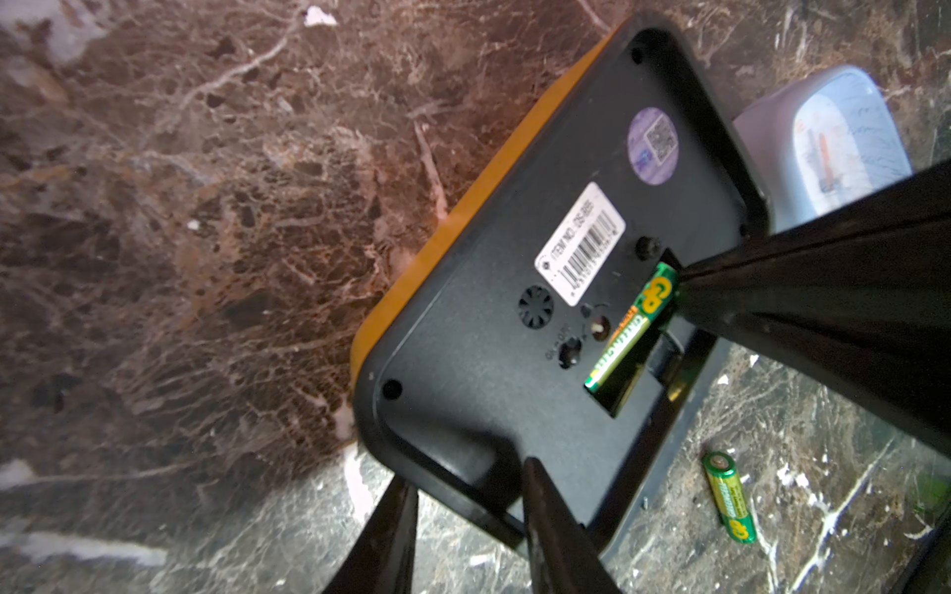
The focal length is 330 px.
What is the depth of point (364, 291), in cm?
11.2
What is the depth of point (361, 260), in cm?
11.1
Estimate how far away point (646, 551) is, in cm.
16.8
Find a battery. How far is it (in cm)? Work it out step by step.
Position in the image: (718, 463)
Edge pixels: (715, 451), (745, 542)
Size in pixels = √((745 − 715)² + (542 − 451)²) = 96 px
Real size ≈ 4.9 cm
Depth = focal length × real size / size in pixels = 330 × 4.9 / 96 = 16.8 cm
